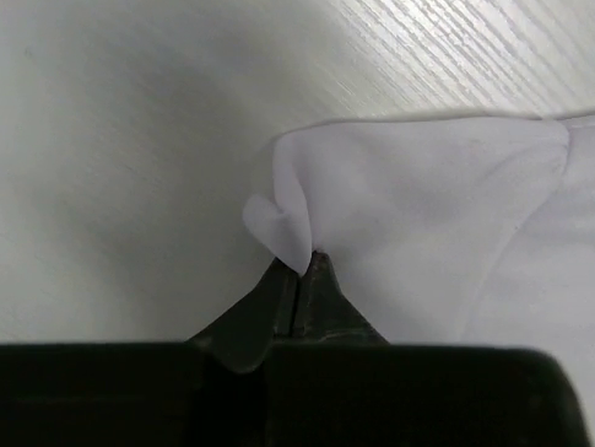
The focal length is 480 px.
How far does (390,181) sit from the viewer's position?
0.455ft

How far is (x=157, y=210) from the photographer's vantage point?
0.144 m

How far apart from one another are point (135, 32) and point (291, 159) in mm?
52

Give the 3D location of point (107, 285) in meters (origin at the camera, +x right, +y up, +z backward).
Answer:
(-0.060, -0.019, -0.155)

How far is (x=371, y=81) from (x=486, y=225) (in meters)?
0.056

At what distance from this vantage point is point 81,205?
14.4 cm

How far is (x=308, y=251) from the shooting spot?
0.143 meters

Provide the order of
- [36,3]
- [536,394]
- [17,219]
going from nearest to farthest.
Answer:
[536,394]
[36,3]
[17,219]

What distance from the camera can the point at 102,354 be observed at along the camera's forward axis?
36mm

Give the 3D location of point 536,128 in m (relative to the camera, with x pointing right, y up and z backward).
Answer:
(0.068, 0.027, -0.131)

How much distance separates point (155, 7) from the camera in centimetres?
12.2

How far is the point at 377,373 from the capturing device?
33mm

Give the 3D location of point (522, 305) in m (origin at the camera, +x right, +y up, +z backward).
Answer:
(0.076, -0.027, -0.159)

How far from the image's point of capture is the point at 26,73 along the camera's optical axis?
128mm

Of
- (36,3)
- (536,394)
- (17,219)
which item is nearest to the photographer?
(536,394)

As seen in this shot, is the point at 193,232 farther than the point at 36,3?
Yes

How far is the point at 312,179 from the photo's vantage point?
0.139 m

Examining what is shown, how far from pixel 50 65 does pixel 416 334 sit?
5.35 inches

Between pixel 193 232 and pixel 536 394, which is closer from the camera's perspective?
pixel 536 394

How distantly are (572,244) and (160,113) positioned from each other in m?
0.131

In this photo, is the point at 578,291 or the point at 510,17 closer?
the point at 510,17

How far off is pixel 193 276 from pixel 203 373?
0.114m

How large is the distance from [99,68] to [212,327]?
0.262 feet
